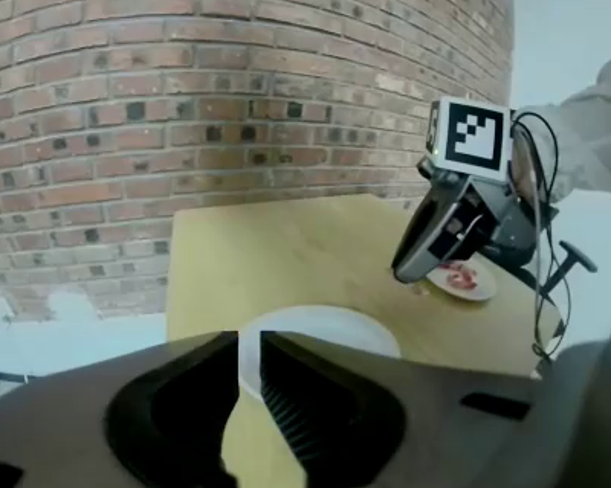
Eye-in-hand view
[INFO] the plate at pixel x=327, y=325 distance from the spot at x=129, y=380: 24.7cm
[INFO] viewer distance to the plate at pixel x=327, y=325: 27.8cm
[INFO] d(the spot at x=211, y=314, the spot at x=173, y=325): 4.9cm
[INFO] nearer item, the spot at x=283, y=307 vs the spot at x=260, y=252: the spot at x=283, y=307
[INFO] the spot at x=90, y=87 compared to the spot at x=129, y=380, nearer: the spot at x=129, y=380
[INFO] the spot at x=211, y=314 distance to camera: 26.8cm
